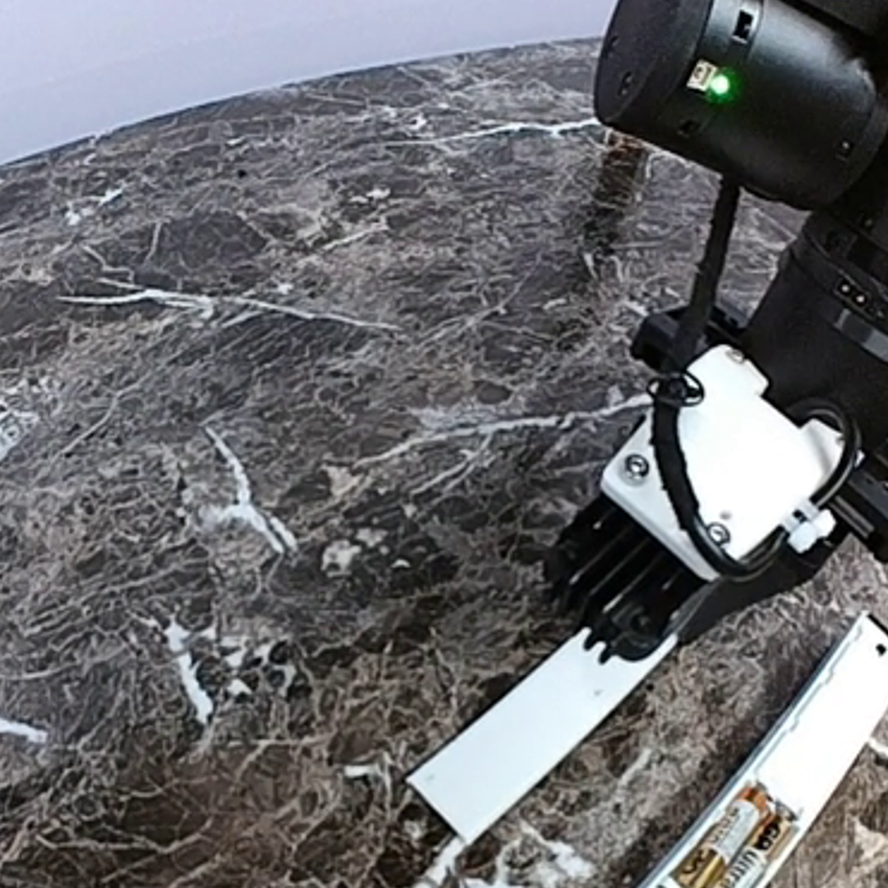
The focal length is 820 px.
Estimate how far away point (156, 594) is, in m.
0.287
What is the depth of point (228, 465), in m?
0.325
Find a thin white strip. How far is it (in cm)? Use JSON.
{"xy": [534, 728], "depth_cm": 25.8}
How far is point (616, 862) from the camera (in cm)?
23.7
